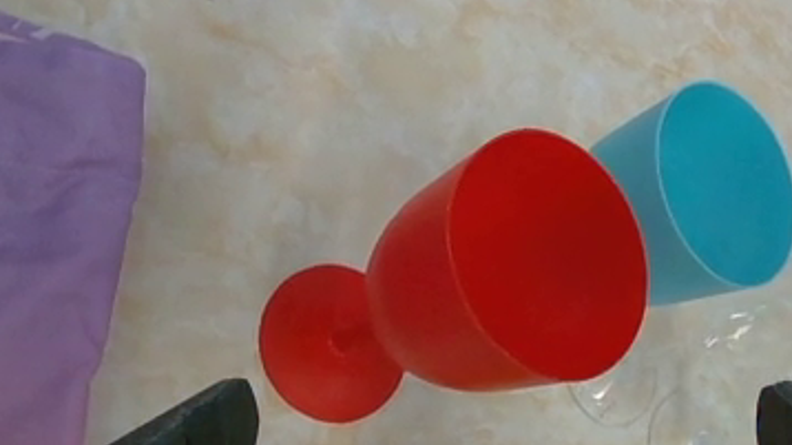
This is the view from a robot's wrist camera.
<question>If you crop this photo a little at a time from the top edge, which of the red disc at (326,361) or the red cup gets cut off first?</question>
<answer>The red cup.</answer>
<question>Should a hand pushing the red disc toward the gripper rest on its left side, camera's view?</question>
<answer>Yes.</answer>
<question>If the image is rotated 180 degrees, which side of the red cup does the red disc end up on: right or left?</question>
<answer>Right.</answer>
